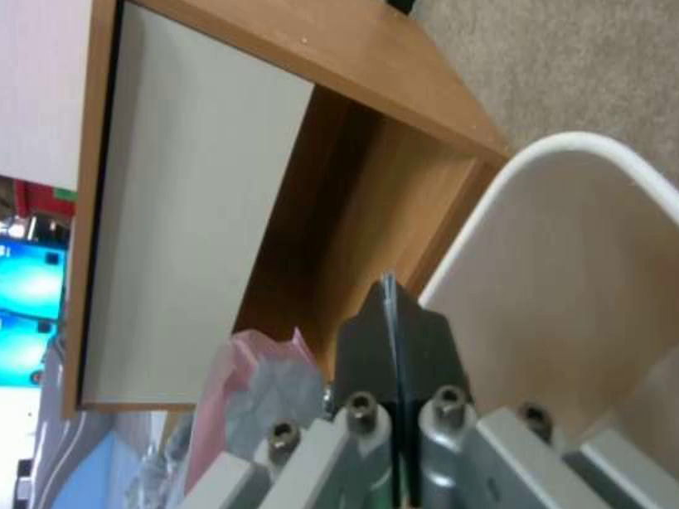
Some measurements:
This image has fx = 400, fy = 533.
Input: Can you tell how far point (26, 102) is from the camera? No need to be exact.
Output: About 63 centimeters from the camera.
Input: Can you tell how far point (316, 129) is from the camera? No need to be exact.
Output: About 74 centimeters from the camera.
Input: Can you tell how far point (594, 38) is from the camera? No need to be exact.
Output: About 43 centimeters from the camera.
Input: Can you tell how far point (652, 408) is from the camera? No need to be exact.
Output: About 33 centimeters from the camera.
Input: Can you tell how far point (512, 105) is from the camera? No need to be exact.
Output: About 52 centimeters from the camera.
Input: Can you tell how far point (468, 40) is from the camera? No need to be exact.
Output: About 60 centimeters from the camera.
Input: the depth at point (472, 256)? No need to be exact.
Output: It's roughly 21 centimeters from the lens.
